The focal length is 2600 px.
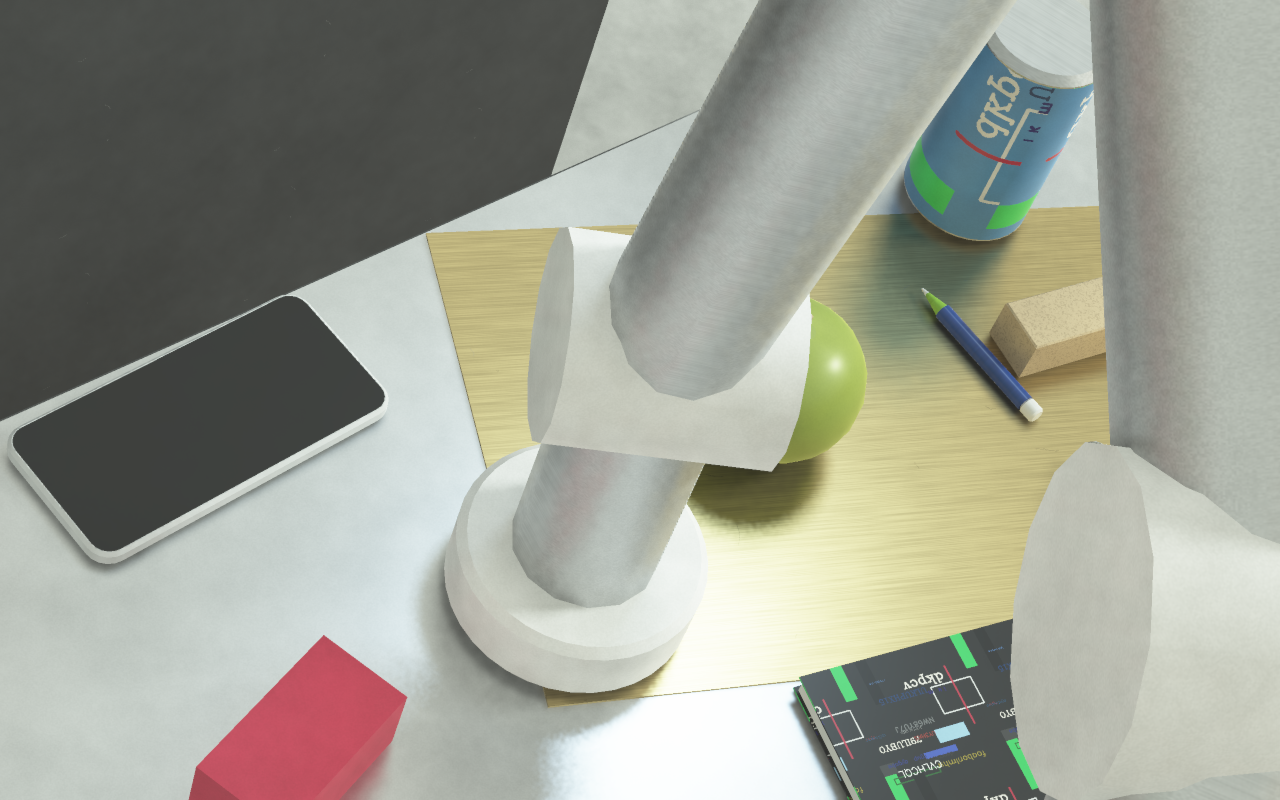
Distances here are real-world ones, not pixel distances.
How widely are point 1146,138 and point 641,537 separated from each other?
1.643 feet

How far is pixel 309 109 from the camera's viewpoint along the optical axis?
1.607m

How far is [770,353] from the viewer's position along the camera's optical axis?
3.152ft

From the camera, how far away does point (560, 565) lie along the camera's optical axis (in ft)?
3.490

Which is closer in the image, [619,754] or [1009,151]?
[619,754]

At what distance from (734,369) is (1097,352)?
393mm

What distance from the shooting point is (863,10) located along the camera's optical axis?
2.370 ft

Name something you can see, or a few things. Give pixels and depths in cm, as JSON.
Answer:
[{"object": "pen", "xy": [985, 358], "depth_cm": 125.6}, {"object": "phone", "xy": [196, 427], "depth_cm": 112.1}]

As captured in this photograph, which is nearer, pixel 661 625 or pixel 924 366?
pixel 661 625

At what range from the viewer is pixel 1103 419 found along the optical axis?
126.1cm

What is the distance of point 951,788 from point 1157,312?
0.560 meters

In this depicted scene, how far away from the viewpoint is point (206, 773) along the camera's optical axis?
3.261 feet

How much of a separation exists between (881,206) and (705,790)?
1.174ft

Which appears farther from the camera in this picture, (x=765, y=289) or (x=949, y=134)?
(x=949, y=134)

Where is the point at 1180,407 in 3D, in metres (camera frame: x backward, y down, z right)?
(-0.573, 0.002, 0.119)

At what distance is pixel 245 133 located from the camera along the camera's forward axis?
158.0cm

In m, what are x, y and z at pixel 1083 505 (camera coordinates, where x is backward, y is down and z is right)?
(-0.601, 0.024, 0.103)

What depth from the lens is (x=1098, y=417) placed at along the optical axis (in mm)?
1261
